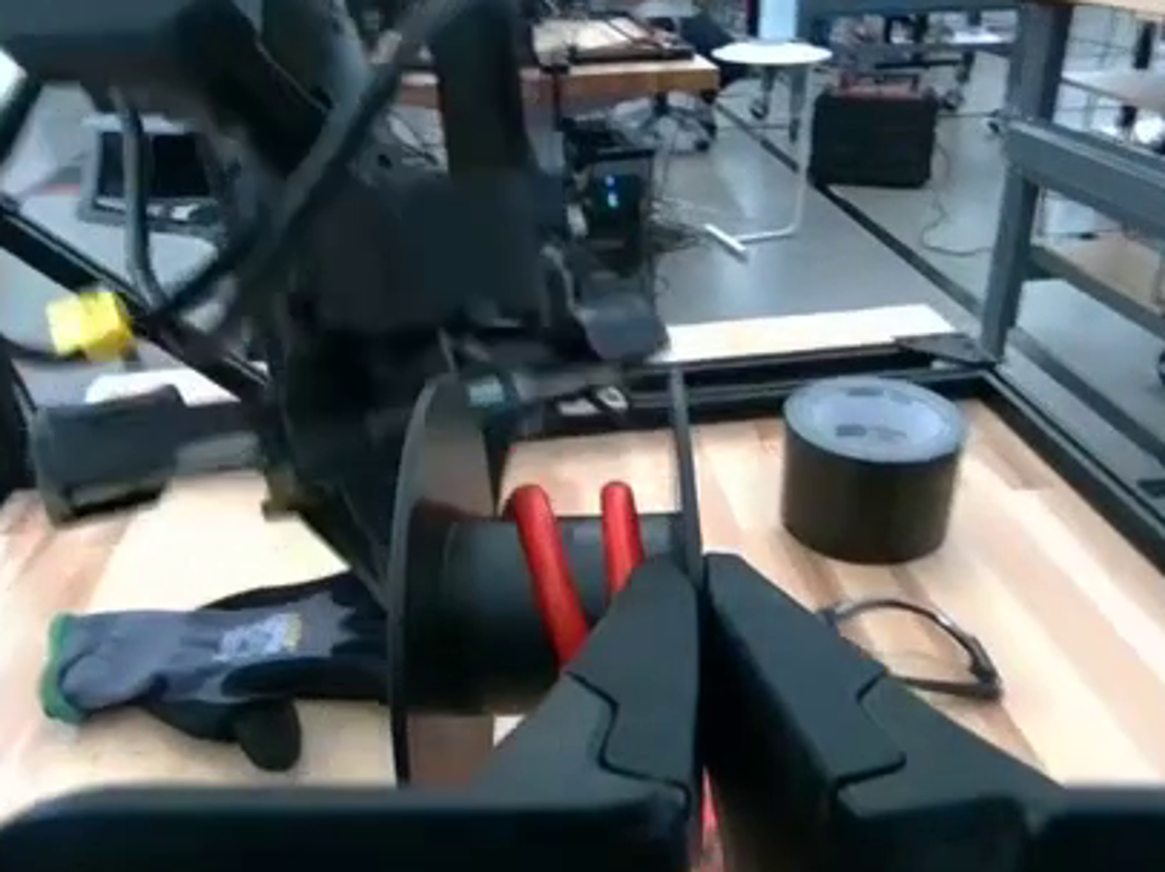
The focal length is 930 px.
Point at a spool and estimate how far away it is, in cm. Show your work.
Location: (873, 428)
Edge pixels: (785, 468), (957, 474)
Size in the image = sqrt((957 - 785)^2 + (474 - 468)^2) = 172 px
True size: about 9.9 cm
Depth = focal length * true size / size in the image = 930 * 9.9 / 172 = 53.5 cm
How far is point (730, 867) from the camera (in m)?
0.086
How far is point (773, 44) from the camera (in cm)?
328.0
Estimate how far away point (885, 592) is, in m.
0.533
